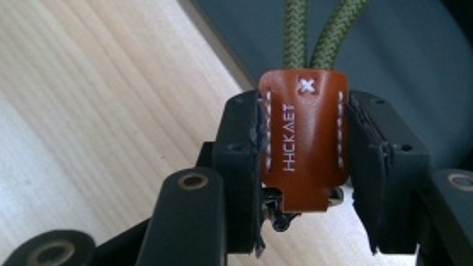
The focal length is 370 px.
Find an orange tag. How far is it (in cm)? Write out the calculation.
Pixel: (305, 94)
Endpoints: (303, 70), (306, 210)
Size in pixels = sqrt((306 - 303)^2 + (210 - 70)^2) = 140 px
True size: about 3.6 cm
Depth = focal length * true size / size in pixels = 370 * 3.6 / 140 = 9.5 cm
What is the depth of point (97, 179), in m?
0.230
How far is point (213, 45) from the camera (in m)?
0.249
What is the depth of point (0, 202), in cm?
22.4
